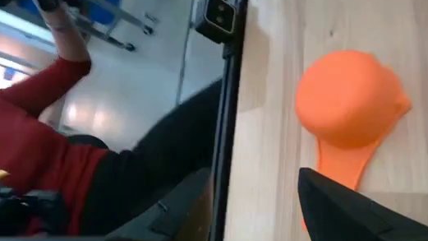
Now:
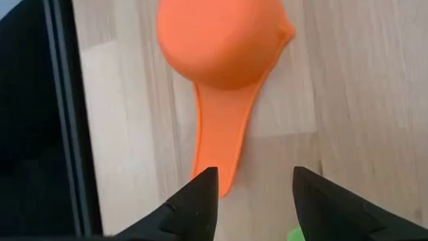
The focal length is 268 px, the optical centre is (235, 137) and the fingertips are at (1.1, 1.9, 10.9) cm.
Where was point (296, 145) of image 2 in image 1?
[407, 205]
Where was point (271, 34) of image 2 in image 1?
[387, 105]
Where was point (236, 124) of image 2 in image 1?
[350, 178]
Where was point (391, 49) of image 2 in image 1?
out of view
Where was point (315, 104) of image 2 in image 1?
out of view
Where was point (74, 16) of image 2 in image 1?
[238, 90]
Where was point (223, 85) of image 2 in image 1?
[342, 142]
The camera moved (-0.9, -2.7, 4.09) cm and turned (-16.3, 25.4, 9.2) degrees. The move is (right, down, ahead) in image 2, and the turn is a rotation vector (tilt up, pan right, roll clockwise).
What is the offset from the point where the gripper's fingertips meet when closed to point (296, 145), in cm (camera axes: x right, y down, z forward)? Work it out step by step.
Match in image 1: (407, 205)
Lens distortion: small
With the camera's turn undone = (407, 205) rotated by (16.3, -25.4, -9.2) degrees = (269, 107)
Shift in y = 107 − 145 = -38 px
Pixels from centre = 107 − 137 = -30 px
Depth = (focal length × move down − pixels from centre × move ahead) / shift = (268 × (-2.7) − (-30) × 4.09) / (-38) = (-723.6 − (-122.7)) / (-38) = -600.9 / (-38) = 15.8 cm
Right of the camera = (x − centre x) × depth / focal length = (296 − 235) × 15.8 / 268 = 3.6 cm
Down from the camera = (y − centre y) × depth / focal length = (145 − 137) × 15.8 / 268 = 0.5 cm
Offset = (right, down, depth) − fingertips = (3.6, 0.5, 15.8) − (1.1, 1.9, 10.9) = (2.5, -1.4, 4.9) cm
Is that point where the fingertips would close? no
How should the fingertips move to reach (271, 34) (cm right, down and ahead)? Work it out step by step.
Match in image 1: (387, 105)
Lens distortion: small, but there's too little parallax to triangulate reliably
Depth ≈ 14.0 cm
Right of the camera = (x − centre x) × depth / focal length = (271 − 235) × 14.0 / 268 = 1.9 cm
Down from the camera = (y − centre y) × depth / focal length = (34 − 137) × 14.0 / 268 = -5.4 cm
Offset = (right, down, depth) − fingertips = (1.9, -5.4, 14.0) − (1.1, 1.9, 10.9) = (0.8, -7.3, 3.1) cm
Is that point where the fingertips would close? no
